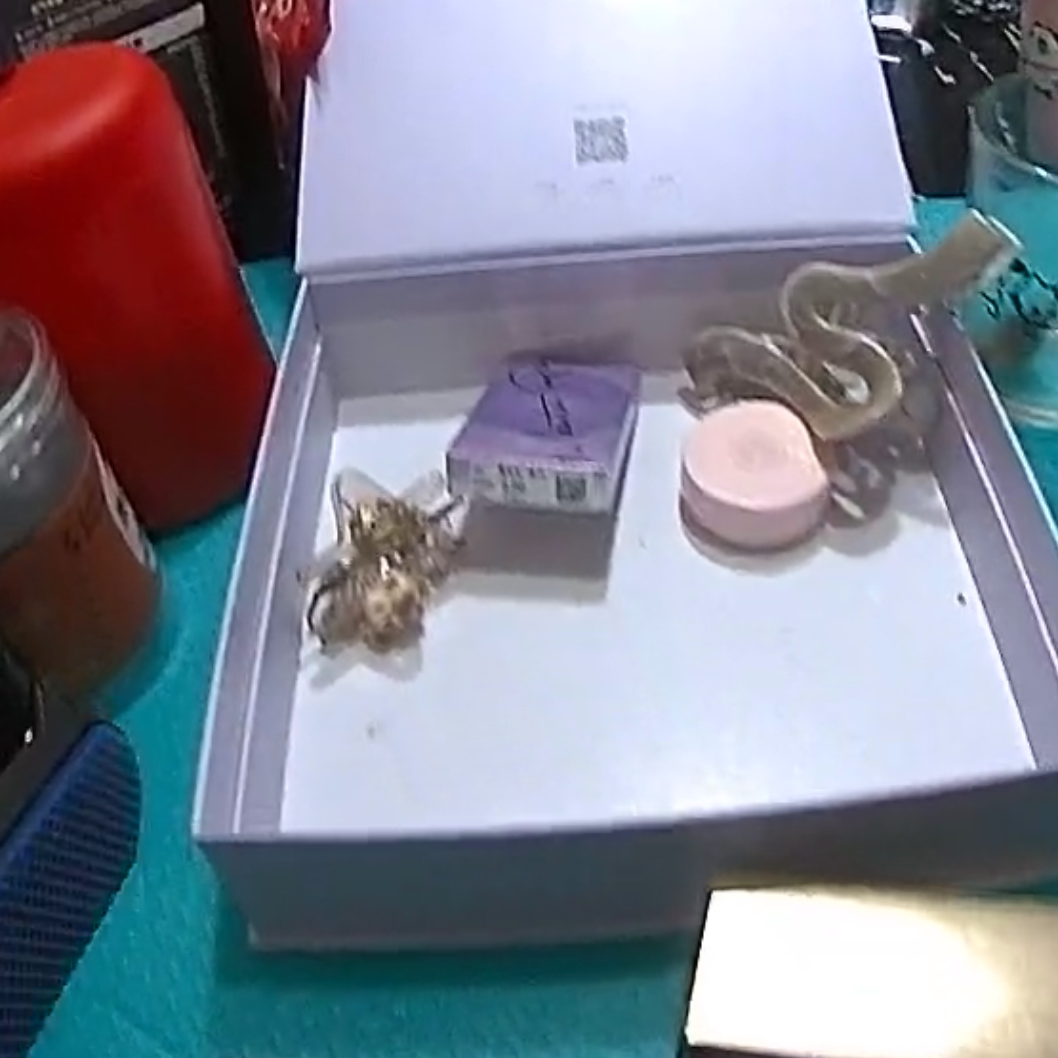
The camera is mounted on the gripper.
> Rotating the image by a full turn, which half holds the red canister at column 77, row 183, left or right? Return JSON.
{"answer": "left"}
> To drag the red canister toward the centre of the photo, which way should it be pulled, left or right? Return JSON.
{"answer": "right"}
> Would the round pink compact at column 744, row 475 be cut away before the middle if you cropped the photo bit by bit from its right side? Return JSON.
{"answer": "yes"}
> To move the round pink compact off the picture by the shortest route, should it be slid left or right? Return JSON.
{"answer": "right"}
